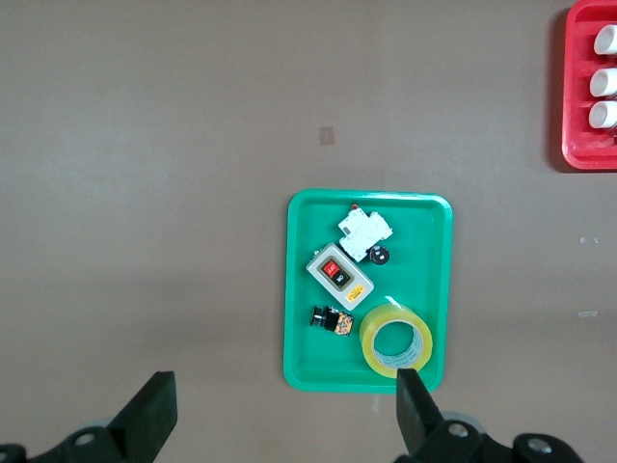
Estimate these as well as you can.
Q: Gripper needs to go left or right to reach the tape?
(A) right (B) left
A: A
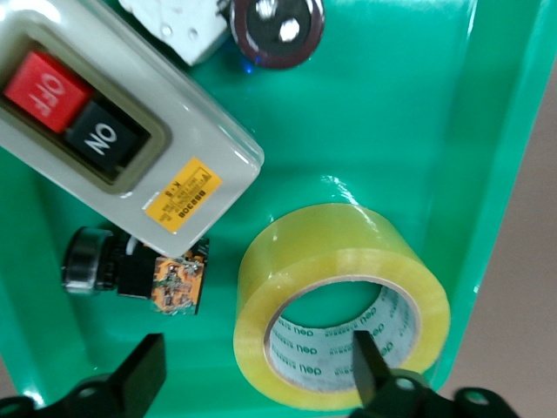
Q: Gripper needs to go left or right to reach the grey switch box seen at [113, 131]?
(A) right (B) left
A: B
